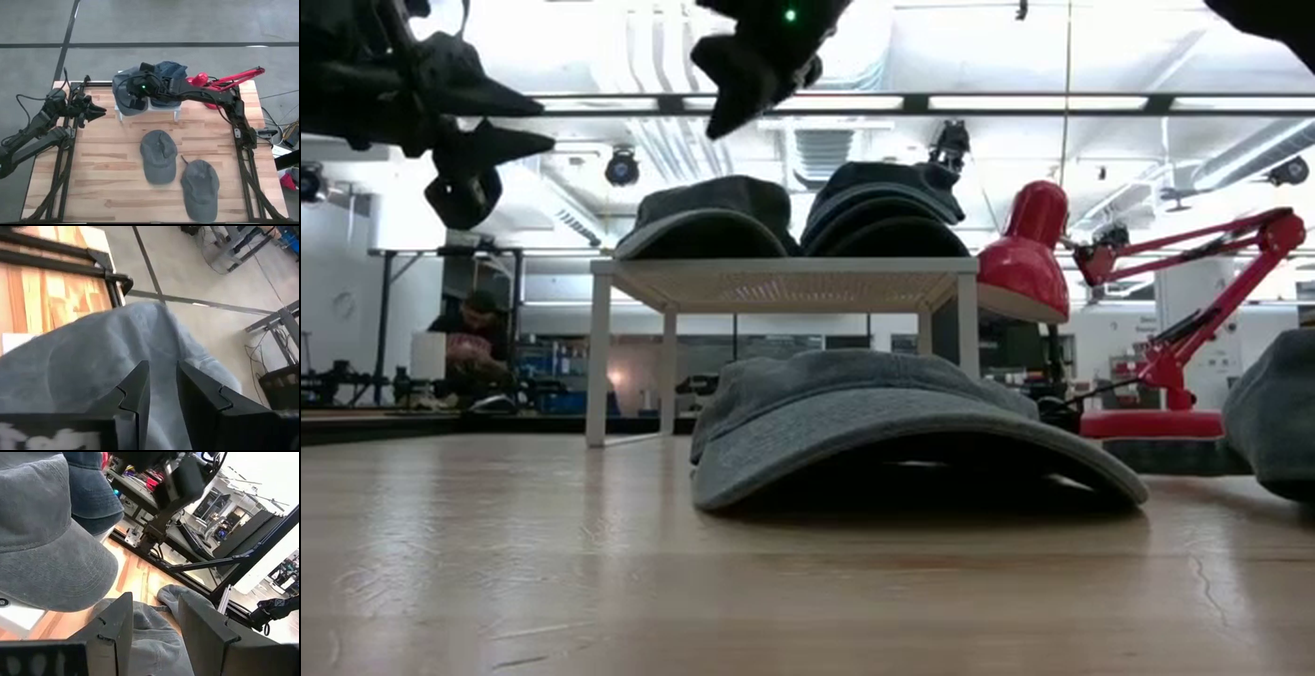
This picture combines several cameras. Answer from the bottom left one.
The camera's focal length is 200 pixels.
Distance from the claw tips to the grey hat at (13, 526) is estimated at 4.6 inches.
